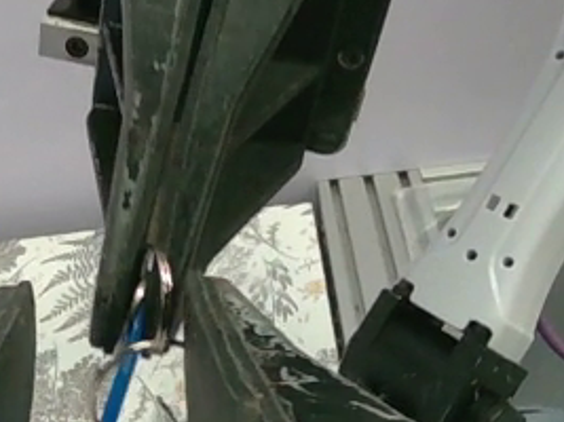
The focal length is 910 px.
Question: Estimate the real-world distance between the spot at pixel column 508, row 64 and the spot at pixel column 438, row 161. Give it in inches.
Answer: About 4.2 in.

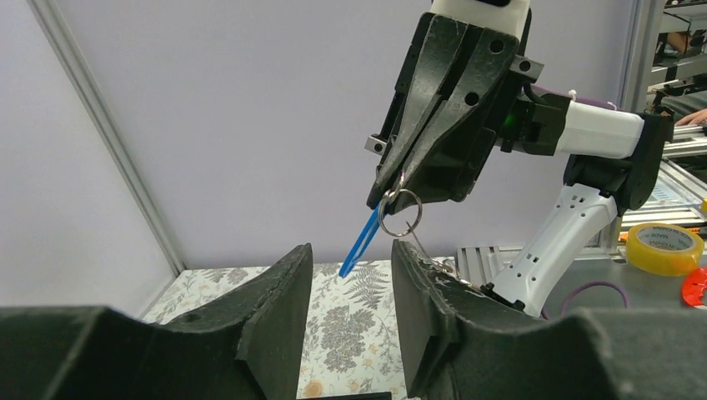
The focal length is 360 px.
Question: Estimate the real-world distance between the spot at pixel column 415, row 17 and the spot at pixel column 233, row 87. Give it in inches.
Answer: About 14.6 in.

